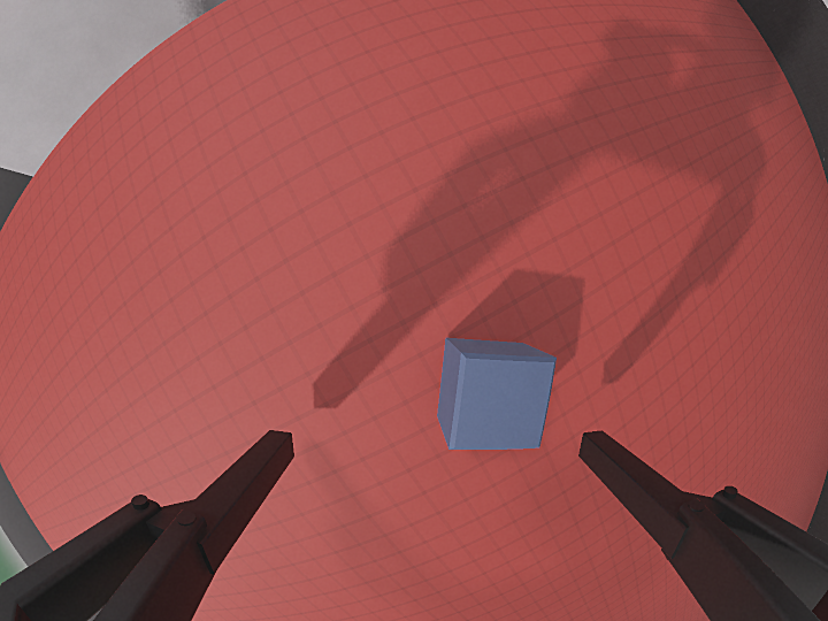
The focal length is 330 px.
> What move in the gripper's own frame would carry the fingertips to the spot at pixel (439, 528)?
Right by 2 millimeters, down by 54 millimeters, forward by 21 millimeters.
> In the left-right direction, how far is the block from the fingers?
Right by 14 millimeters.
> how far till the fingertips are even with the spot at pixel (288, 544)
15 millimeters.
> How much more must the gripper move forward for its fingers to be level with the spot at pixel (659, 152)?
30 millimeters.
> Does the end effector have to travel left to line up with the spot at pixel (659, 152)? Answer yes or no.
No.
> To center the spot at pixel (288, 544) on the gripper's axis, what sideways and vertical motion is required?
Left by 72 millimeters, down by 68 millimeters.
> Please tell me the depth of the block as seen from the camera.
95 millimeters.
